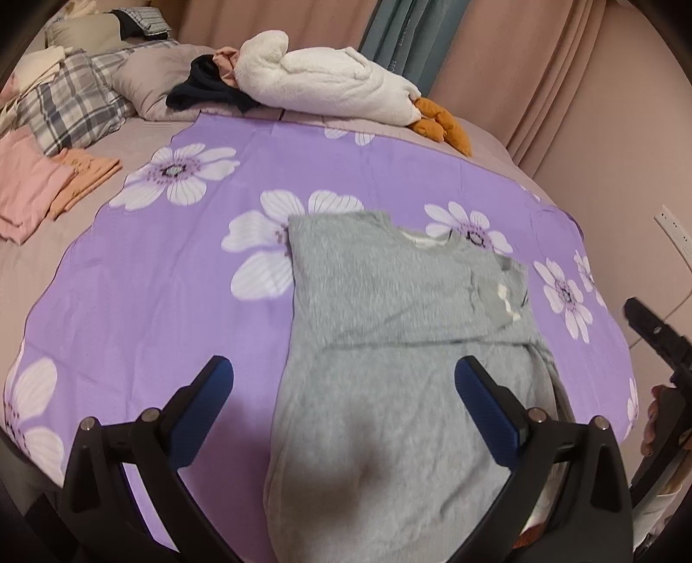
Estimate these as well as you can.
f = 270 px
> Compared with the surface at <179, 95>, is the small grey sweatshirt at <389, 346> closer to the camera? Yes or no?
Yes
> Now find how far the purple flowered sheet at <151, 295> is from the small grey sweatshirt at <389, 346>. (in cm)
25.7 centimeters
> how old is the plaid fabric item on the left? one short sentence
I can't tell its age from a photo.
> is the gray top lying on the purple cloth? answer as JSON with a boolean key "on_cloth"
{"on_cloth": true}
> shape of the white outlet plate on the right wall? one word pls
Rectangular
